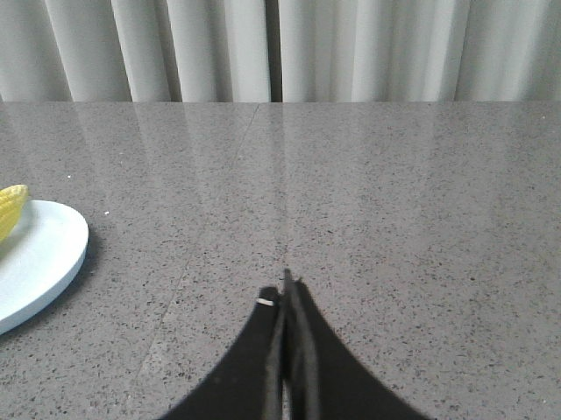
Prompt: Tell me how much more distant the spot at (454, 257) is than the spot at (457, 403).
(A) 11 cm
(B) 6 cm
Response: A

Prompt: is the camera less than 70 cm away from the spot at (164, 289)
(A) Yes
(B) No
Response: A

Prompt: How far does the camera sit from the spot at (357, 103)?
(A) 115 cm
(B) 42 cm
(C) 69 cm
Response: C

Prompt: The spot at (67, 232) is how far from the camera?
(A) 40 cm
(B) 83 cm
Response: A

